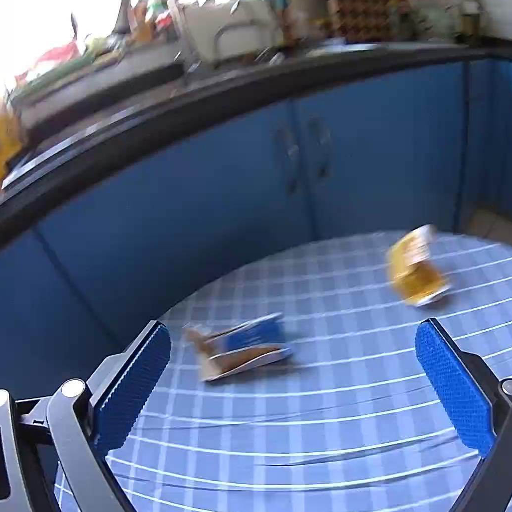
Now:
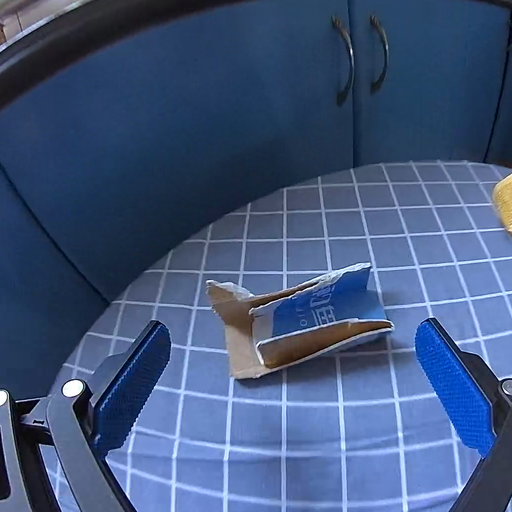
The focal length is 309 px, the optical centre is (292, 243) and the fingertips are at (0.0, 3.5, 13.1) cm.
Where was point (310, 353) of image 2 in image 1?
[240, 364]
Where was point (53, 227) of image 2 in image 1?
[87, 295]
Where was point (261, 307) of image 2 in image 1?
[214, 339]
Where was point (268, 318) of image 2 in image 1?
[220, 346]
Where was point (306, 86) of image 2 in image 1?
[262, 185]
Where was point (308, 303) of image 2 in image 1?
[243, 339]
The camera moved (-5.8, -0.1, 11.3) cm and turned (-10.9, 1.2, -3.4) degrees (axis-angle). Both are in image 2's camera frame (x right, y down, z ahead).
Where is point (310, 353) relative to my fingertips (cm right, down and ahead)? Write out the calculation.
Same point in image 1: (240, 364)
Lens distortion: too large to triangulate
Estimated depth ~ 13.6 cm
Right of the camera ~ 0.9 cm
Down from the camera ~ 5.1 cm
From the fingertips = (right, down, depth) - fingertips = (0.9, 5.1, 13.6) - (0.0, 3.5, 13.1) = (0.9, 1.6, 0.5) cm
Is that point where the fingertips would close? maybe
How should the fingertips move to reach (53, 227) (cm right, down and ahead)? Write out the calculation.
Same point in image 1: (87, 295)
Lens distortion: too large to triangulate
Estimated depth ~ 20.6 cm
Right of the camera ~ -20.5 cm
Down from the camera ~ -1.3 cm
From the fingertips = (right, down, depth) - fingertips = (-20.5, -1.3, 20.6) - (0.0, 3.5, 13.1) = (-20.5, -4.8, 7.5) cm
Is that point where the fingertips would close? no
